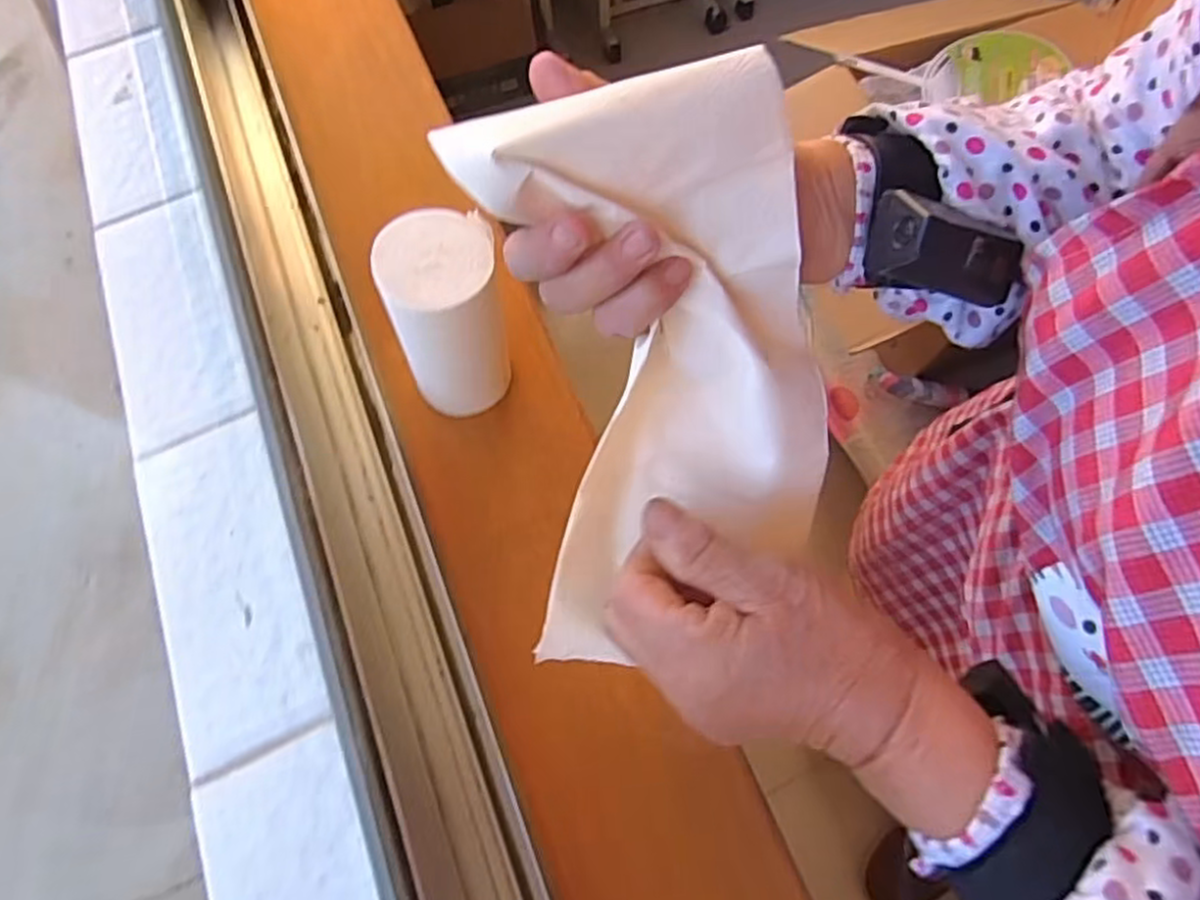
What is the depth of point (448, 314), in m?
0.399
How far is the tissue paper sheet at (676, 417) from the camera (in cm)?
31.7
